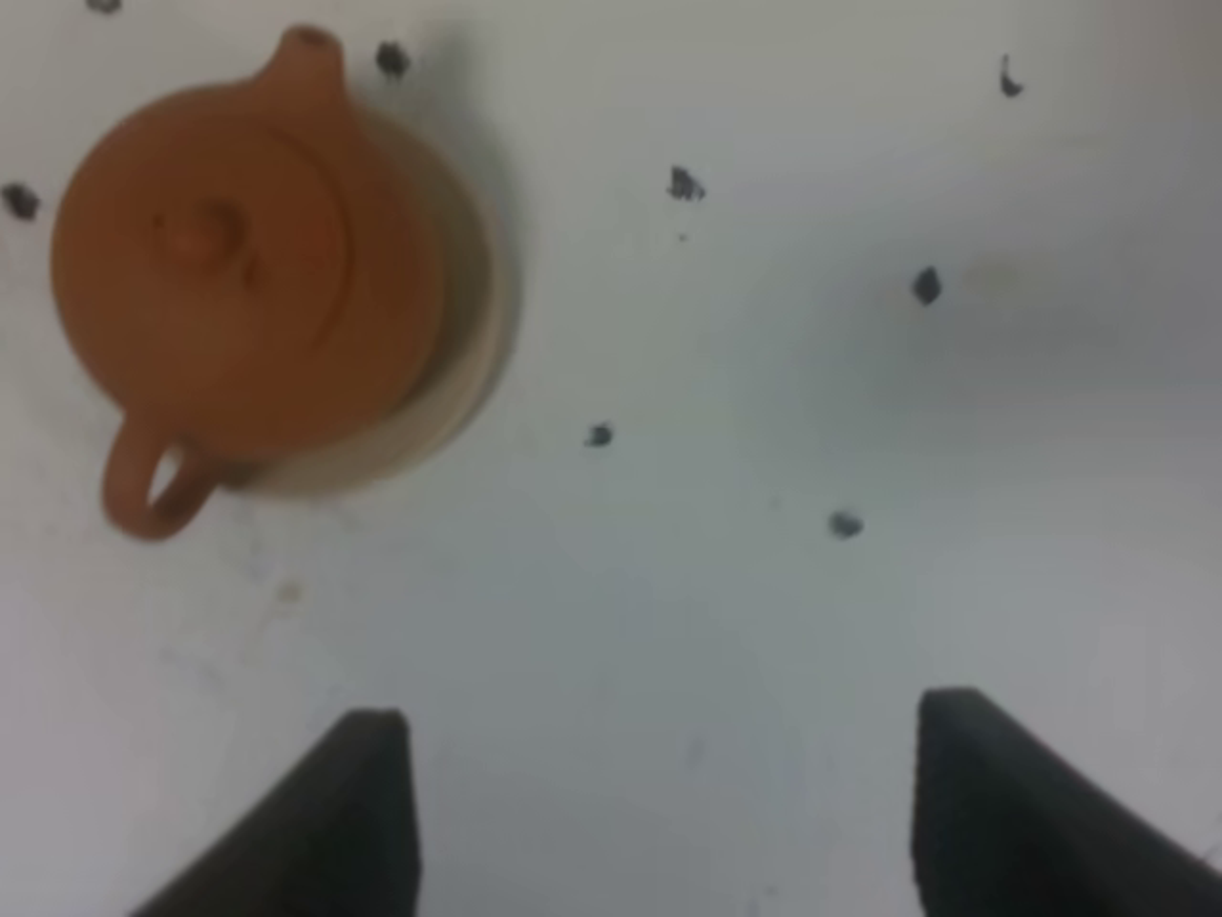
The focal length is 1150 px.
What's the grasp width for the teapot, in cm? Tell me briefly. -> 8.4 cm or so.
